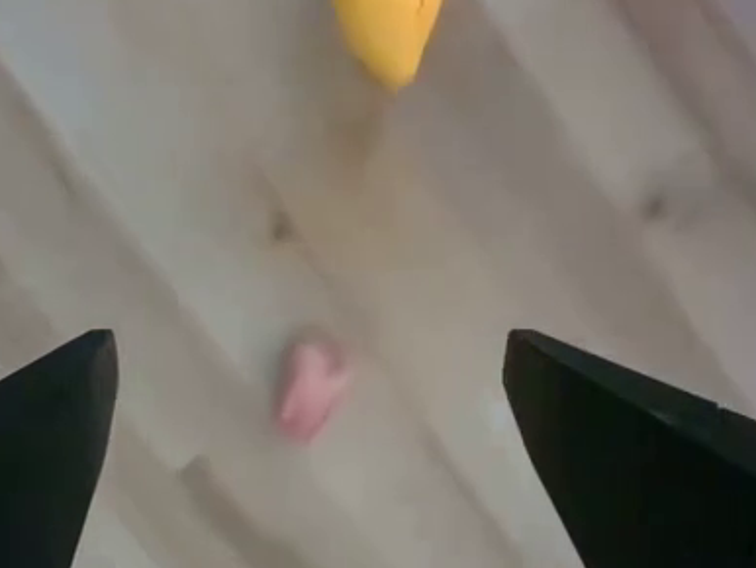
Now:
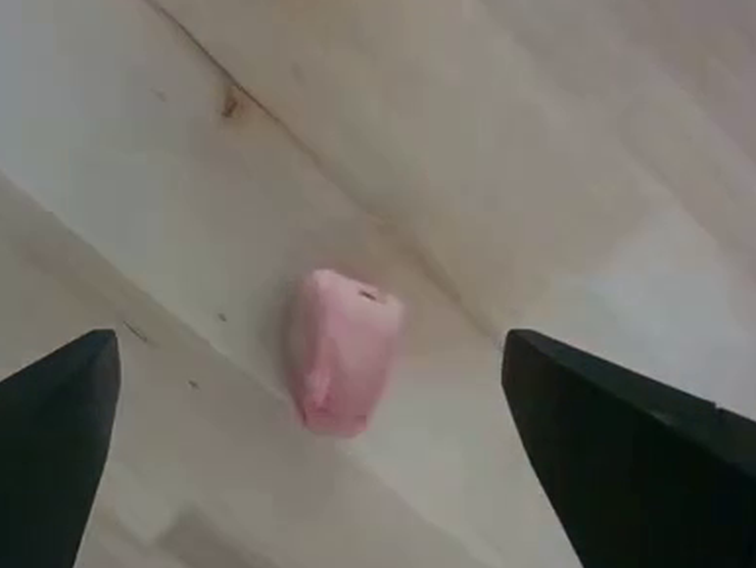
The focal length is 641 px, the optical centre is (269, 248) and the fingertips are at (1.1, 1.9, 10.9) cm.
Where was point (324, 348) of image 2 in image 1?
[297, 387]
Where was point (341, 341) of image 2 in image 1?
[308, 385]
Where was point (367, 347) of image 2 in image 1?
[323, 392]
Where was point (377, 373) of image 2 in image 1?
[326, 409]
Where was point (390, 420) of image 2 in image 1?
[331, 439]
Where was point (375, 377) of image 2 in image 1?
[324, 411]
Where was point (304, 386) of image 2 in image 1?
[281, 406]
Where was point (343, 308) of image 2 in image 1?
[314, 367]
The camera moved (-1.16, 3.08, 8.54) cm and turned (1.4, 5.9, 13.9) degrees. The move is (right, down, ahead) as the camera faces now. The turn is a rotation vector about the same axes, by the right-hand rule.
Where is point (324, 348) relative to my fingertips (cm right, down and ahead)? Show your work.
Match in image 1: (297, 387)
Lens distortion: small
With the camera's turn undone = (297, 387) rotated by (-1.4, -5.9, -13.9) degrees = (266, 400)
Shift in x = 266 − 324 = -58 px
Pixels from centre = 266 − 269 = -3 px
Depth = (focal length × move right − pixels from centre × move ahead) ÷ shift = (641 × (-1.16) − (-3) × 8.54) ÷ (-58) = (-743.56 − (-25.62)) ÷ (-58) = -717.94 ÷ (-58) = 12.4 cm
Right of the camera = (x − centre x) × depth ÷ focal length = (324 − 269) × 12.4 ÷ 641 = 1.1 cm
Down from the camera = (y − centre y) × depth ÷ focal length = (348 − 248) × 12.4 ÷ 641 = 1.9 cm
Offset = (right, down, depth) − fingertips = (1.1, 1.9, 12.4) − (1.1, 1.9, 10.9) = (0.0, 0.0, 1.5) cm
Between the fingers? maybe
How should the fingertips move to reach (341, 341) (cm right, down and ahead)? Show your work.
Match in image 1: (308, 385)
Lens distortion: small
With the camera's turn undone = (308, 385) rotated by (-1.4, -5.9, -13.9) degrees = (276, 395)
Shift in x = 276 − 341 = -65 px
Pixels from centre = 276 − 269 = 7 px
Depth = (focal length × move right − pixels from centre × move ahead) ÷ shift = (641 × (-1.16) − 7 × 8.54) ÷ (-65) = (-743.56 − 59.78) ÷ (-65) = -803.34 ÷ (-65) = 12.4 cm
Right of the camera = (x − centre x) × depth ÷ focal length = (341 − 269) × 12.4 ÷ 641 = 1.4 cm
Down from the camera = (y − centre y) × depth ÷ focal length = (341 − 248) × 12.4 ÷ 641 = 1.8 cm
Offset = (right, down, depth) − fingertips = (1.4, 1.8, 12.4) − (1.1, 1.9, 10.9) = (0.3, -0.1, 1.5) cm
Between the fingers? maybe
